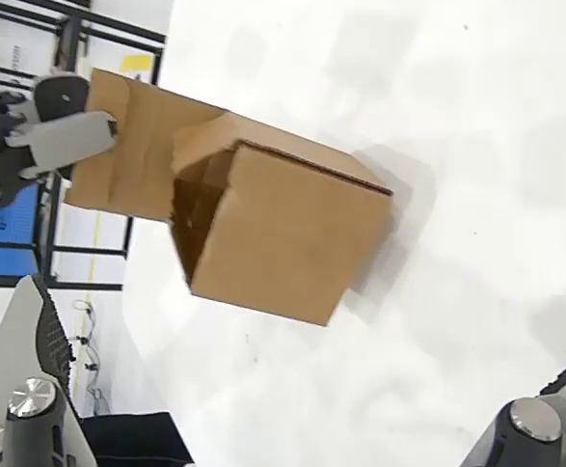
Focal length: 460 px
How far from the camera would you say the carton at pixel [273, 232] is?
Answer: 9.3 in
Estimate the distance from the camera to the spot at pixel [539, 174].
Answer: 7.9 in
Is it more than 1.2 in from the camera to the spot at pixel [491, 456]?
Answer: Yes
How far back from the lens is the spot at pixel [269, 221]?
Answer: 9.1 in
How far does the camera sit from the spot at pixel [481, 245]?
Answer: 8.6 in
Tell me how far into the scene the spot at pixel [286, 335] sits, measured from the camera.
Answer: 13.8 in
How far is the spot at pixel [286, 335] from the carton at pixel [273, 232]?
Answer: 5.5 in
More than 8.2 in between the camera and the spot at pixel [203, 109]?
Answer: Yes
